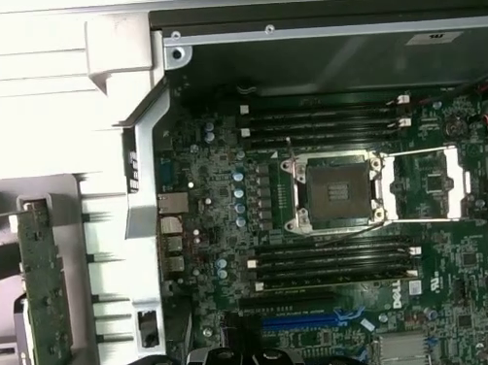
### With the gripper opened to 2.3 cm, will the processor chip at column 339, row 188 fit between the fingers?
No.

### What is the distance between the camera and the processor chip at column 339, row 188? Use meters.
0.351

